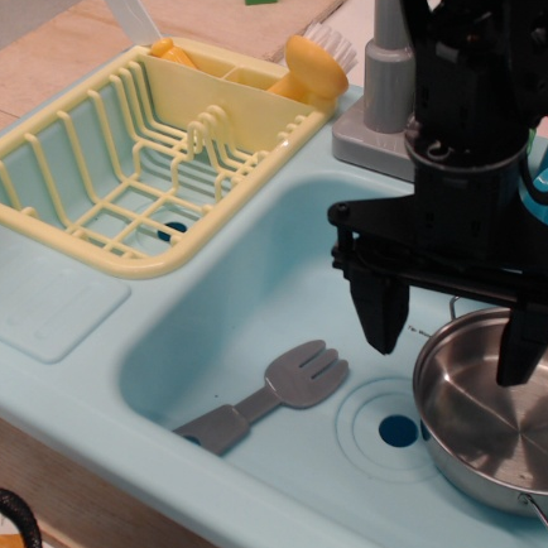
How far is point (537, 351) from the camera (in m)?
0.286
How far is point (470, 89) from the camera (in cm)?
22.3
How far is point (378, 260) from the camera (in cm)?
29.7
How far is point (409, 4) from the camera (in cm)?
22.9
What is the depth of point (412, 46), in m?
0.241
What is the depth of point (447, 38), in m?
0.225
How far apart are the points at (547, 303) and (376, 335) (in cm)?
7.5
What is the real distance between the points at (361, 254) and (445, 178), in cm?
5.7
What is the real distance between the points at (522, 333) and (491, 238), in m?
0.043
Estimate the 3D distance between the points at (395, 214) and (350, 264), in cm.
2.6
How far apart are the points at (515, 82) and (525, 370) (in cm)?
12.5
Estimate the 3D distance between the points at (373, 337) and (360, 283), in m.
0.033
